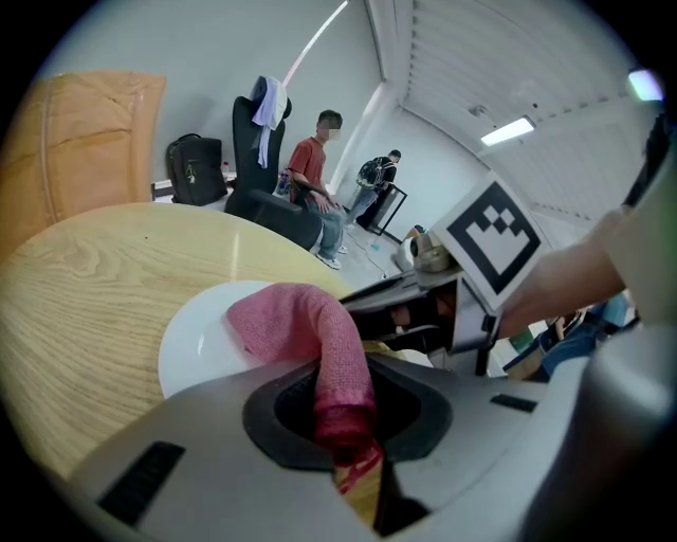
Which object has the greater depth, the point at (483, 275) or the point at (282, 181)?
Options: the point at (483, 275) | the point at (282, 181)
the point at (282, 181)

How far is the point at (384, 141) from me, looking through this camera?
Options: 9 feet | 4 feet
9 feet

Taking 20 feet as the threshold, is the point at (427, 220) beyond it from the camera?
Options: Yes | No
No

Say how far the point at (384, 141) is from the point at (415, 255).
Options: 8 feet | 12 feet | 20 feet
12 feet

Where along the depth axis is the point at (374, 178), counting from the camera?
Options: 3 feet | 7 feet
7 feet

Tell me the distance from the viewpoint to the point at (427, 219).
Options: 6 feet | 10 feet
10 feet

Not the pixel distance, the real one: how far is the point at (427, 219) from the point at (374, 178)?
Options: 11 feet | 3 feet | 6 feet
6 feet

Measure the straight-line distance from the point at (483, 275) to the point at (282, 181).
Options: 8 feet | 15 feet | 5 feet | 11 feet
5 feet

